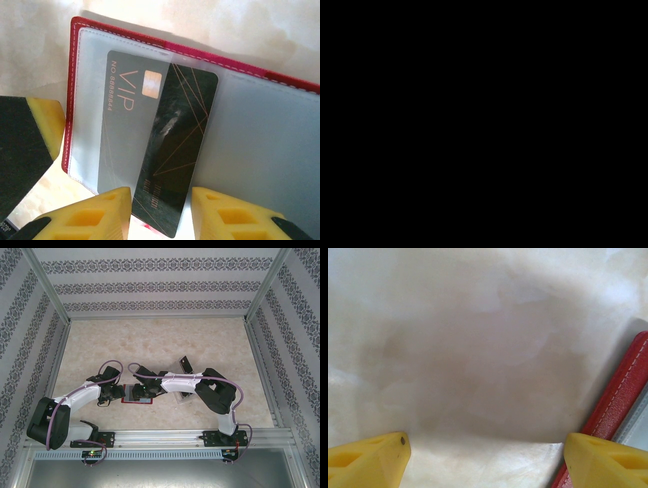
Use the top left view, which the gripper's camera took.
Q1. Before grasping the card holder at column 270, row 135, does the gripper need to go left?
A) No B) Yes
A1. A)

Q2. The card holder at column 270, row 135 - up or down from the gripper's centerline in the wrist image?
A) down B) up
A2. B)

